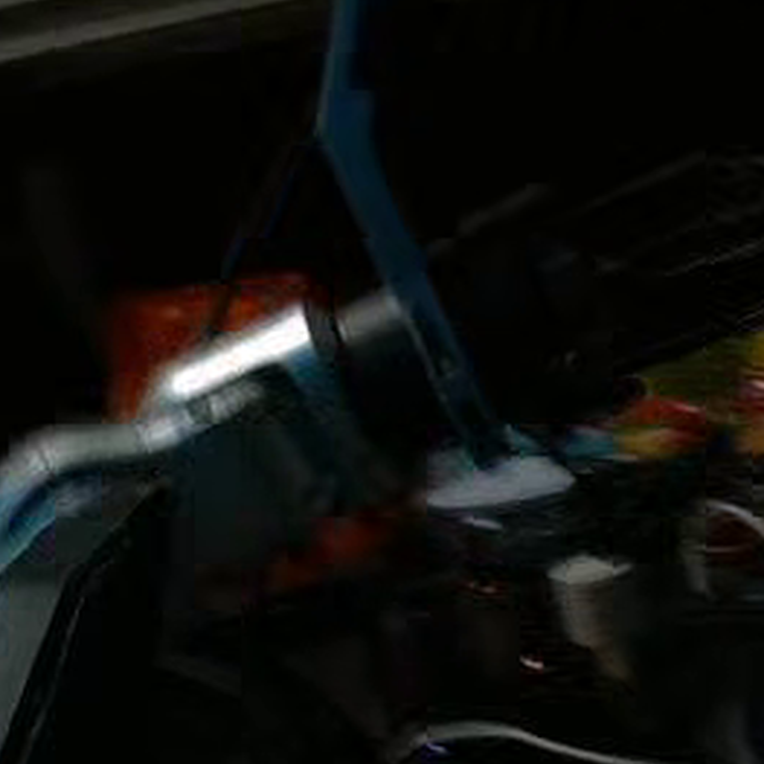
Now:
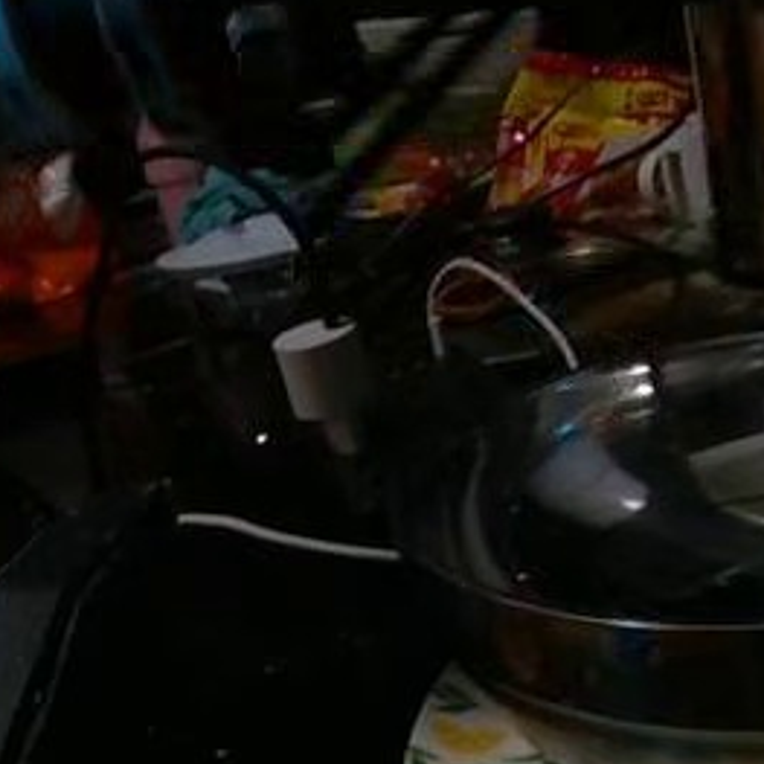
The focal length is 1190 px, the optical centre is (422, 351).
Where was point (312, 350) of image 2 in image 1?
[591, 583]
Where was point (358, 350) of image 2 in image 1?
[633, 585]
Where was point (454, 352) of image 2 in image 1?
[716, 588]
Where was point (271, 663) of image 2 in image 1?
out of view
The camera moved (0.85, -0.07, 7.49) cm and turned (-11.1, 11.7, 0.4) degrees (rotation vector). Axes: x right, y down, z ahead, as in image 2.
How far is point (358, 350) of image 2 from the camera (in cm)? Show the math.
Match in image 1: (633, 585)
Lens distortion: small
Corrected for the turn = (633, 585) rotated by (11.1, -11.7, -0.4) degrees = (386, 348)
Disparity in x = 386 - 358 = 28 px
Pixels from centre = 386 - 422 = -36 px
Depth = (focal length · move right - pixels from centre · move ahead) / disparity = (1190 · 0.85 - (-36) · 7.49) / 28 = (1011.5 - (-269.64)) / 28 = 1281.14 / 28 = 45.8 cm
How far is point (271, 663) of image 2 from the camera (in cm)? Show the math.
Match in image 1: out of view, so can't triangulate
Depth by eye ≈ 37.0 cm
